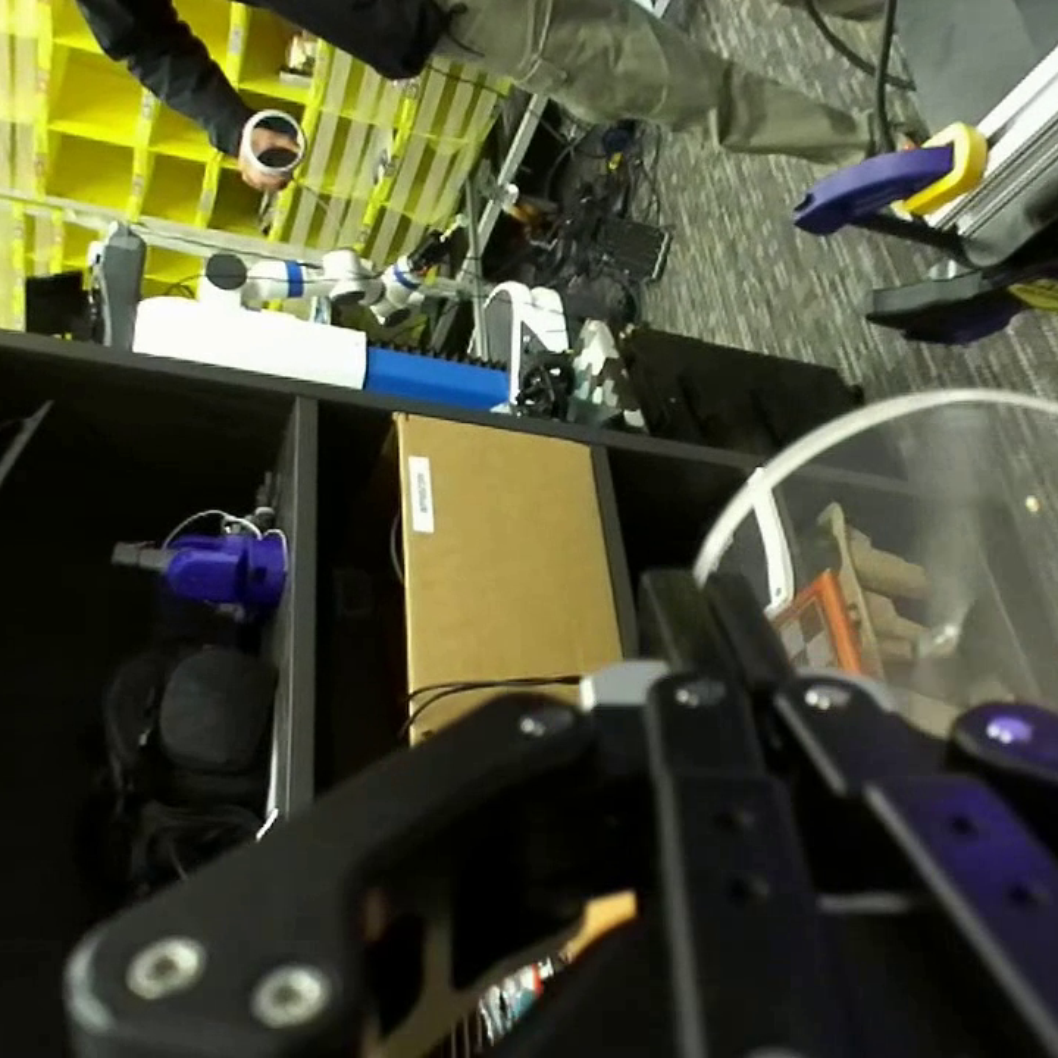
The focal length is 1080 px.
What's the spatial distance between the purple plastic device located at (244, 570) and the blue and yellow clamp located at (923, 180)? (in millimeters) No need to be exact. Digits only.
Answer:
991
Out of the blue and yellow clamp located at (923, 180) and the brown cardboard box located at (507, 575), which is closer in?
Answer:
blue and yellow clamp
